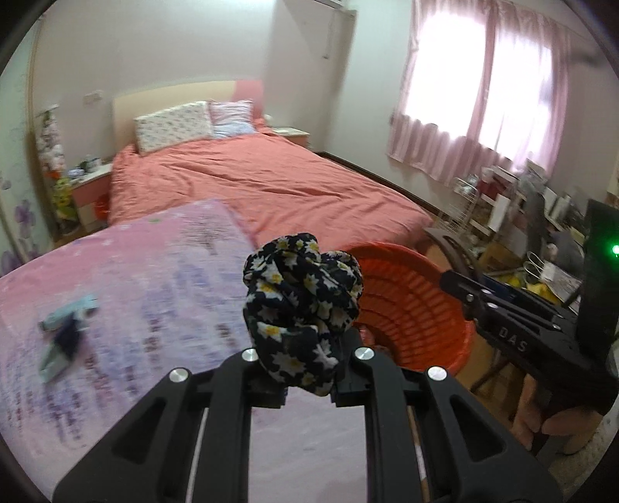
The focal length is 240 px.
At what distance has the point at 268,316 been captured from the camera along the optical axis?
7.6 centimetres

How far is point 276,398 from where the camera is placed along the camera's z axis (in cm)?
6.7

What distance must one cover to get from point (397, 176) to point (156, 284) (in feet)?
8.752

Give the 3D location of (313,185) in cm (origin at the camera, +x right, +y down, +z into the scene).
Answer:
(2.7, -34.6, 120.0)

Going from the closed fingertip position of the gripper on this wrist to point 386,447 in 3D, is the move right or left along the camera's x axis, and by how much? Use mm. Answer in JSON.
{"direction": "right", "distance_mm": 19}

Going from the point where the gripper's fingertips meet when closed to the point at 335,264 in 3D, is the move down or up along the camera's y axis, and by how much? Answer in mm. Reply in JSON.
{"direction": "up", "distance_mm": 30}

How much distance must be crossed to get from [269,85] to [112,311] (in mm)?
2607

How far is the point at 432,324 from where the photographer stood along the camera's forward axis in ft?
1.326

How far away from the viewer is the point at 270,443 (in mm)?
161

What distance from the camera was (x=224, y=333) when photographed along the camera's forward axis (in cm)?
24.8

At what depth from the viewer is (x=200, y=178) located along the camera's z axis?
1.178 m

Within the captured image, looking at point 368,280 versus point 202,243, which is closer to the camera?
point 202,243

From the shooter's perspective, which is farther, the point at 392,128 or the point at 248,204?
the point at 392,128

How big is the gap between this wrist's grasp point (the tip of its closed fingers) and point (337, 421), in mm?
141

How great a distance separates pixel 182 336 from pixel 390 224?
0.938 metres

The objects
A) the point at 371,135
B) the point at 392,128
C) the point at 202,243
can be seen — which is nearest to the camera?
the point at 202,243

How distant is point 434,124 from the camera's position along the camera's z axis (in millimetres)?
1833

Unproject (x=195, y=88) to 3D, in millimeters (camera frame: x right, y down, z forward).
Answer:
(-998, -1459, 1572)

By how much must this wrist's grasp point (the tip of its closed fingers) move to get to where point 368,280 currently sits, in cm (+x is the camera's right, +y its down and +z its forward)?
(12.0, 2.1, 33.0)

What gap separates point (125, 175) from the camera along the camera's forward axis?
1.122m

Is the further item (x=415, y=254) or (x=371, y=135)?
(x=371, y=135)

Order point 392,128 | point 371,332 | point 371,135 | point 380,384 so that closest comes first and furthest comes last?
point 380,384
point 371,332
point 392,128
point 371,135

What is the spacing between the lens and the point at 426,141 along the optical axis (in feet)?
6.597

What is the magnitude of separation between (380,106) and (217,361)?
112.19 inches

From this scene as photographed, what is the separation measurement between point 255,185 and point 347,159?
6.918 feet

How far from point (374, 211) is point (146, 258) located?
95.7 centimetres

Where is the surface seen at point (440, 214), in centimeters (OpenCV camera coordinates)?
(131.1, -37.9, 207.9)
